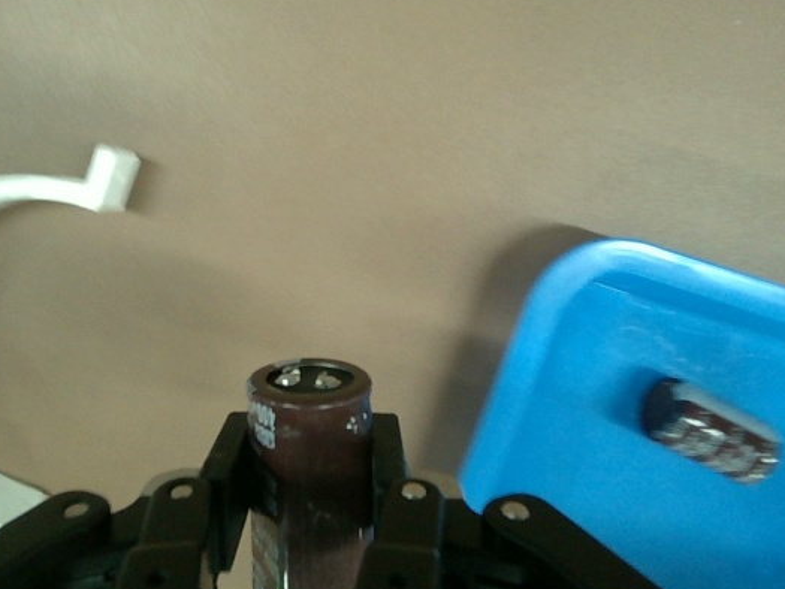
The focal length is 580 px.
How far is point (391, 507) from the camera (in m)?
0.11
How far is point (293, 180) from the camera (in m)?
0.26
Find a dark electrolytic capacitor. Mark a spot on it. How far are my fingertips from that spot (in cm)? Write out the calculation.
Where the fingertips would meet: at (310, 466), depth: about 16.4 cm
Dark electrolytic capacitor: at (690, 420), depth: about 23.9 cm
Ahead = object depth - fingertip depth = 23.9 - 16.4 = 7.5 cm
Right of the fingertips: about 15.3 cm
Down from the fingertips: about 1.0 cm
Straight-line distance = sqrt(ahead^2 + right^2 + down^2) = sqrt(7.5^2 + 15.3^2 + 1.0^2) = 17.1 cm
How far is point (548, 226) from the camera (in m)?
0.26
